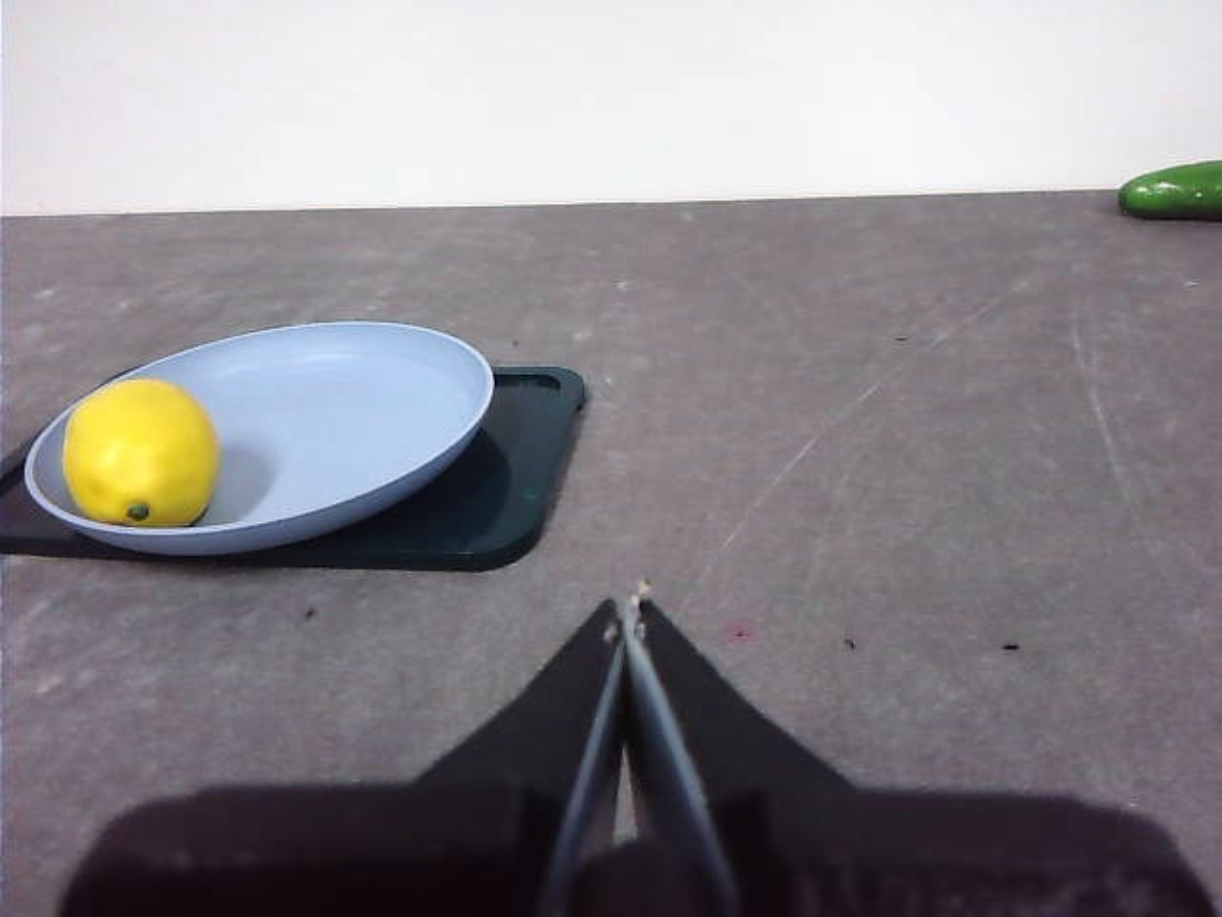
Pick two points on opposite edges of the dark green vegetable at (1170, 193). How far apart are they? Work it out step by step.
Physical span ≈ 3.6 cm
Edge pixels: (1170, 169), (1170, 218)
Apparent span = 218 - 169 = 49 px
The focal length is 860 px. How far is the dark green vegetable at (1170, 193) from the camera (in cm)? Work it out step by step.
Distance = focal length · physical span / apparent span = 860 · 3.6 / 49 = 63.2 cm
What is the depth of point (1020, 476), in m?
0.38
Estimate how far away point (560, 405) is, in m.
0.44
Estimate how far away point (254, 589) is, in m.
0.34
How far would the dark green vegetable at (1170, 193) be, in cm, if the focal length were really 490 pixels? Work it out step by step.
Distance = focal length · physical span / apparent span = 490 · 3.6 / 49 = 36.0 cm
